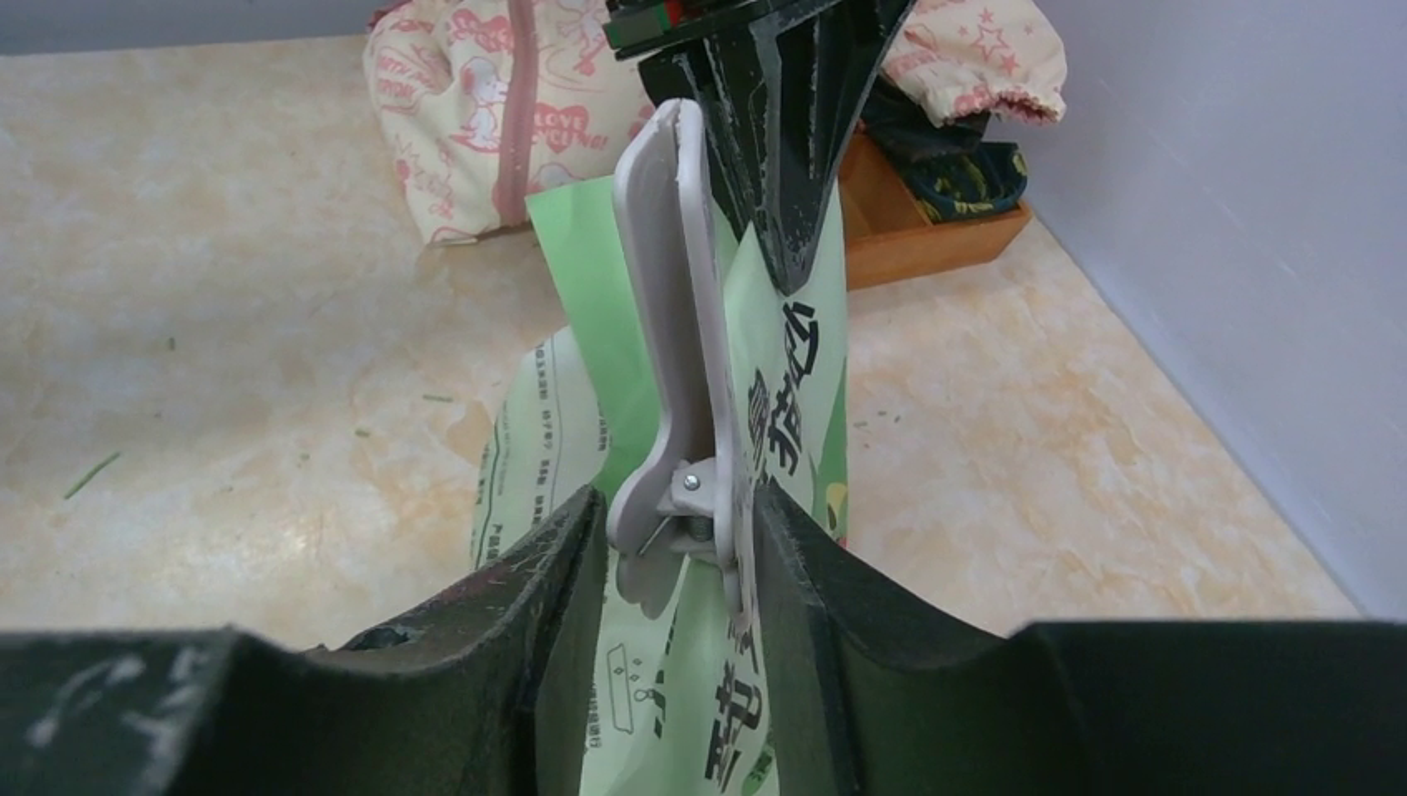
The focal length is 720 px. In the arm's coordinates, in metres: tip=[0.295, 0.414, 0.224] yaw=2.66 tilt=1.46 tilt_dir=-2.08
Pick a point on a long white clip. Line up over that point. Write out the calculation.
Long white clip: at (681, 509)
Where the gripper would land: (685, 501)
Error right in the picture: about -0.001 m
Error up in the picture: about -0.002 m
Picture right, in the arm's axes = (cos(yaw), sin(yaw)) = (cos(2.66), sin(2.66)) = (-0.886, 0.463)
Picture up, in the arm's axes = (-sin(yaw), cos(yaw)) = (-0.463, -0.886)
Move = error right * picture right + error up * picture up = -0.001 * (-0.886, 0.463) + (-0.002) * (-0.463, -0.886) = (0.002, 0.001) m
Target = tip + move = (0.295, 0.414) + (0.002, 0.001) = (0.297, 0.415) m
Length of the move = sqrt(0.002^2 + 0.001^2) = 0.002 m
Lined up before moving (within 0.02 m)? 0.002 < 0.02, so yes
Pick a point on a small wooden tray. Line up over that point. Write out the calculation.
Small wooden tray: at (901, 247)
Where the gripper would land: (685, 501)
Error right in the picture: about 0.172 m
Error up in the picture: about 0.267 m
Picture right, in the arm's axes = (cos(yaw), sin(yaw)) = (cos(2.66), sin(2.66)) = (-0.886, 0.463)
Picture up, in the arm's axes = (-sin(yaw), cos(yaw)) = (-0.463, -0.886)
Move = error right * picture right + error up * picture up = 0.172 * (-0.886, 0.463) + 0.267 * (-0.463, -0.886) = (-0.276, -0.157) m
Target = tip + move = (0.295, 0.414) + (-0.276, -0.157) = (0.019, 0.257) m
Length of the move = sqrt((-0.276)^2 + (-0.157)^2) = 0.318 m
Lined up before moving (within 0.02 m)? 0.318 >= 0.02, so no
